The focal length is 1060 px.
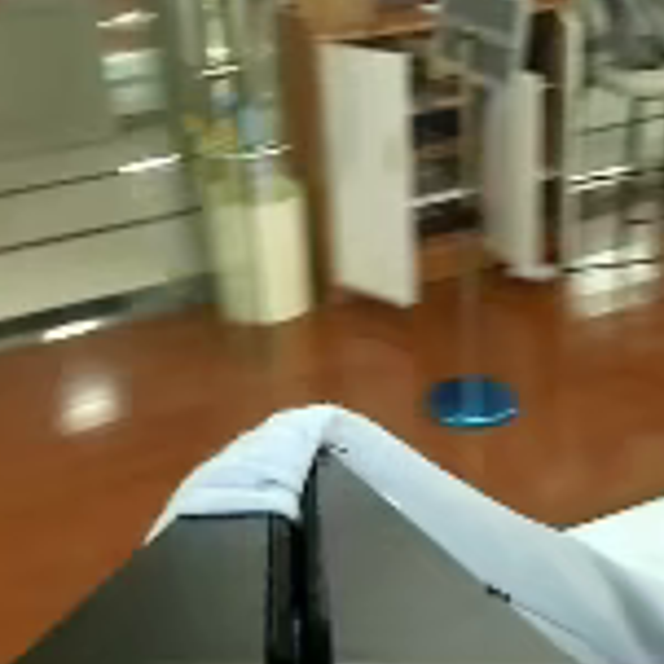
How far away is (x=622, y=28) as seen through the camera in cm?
308.5

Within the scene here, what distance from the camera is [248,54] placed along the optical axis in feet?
9.37

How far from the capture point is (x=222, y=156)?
2888mm

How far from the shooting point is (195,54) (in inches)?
112.20

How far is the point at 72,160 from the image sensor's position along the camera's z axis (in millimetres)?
2938

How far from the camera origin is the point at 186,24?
2816mm

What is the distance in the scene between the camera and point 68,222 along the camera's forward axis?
9.872 ft

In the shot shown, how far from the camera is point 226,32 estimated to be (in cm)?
282.7

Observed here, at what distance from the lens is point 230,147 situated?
2880 mm
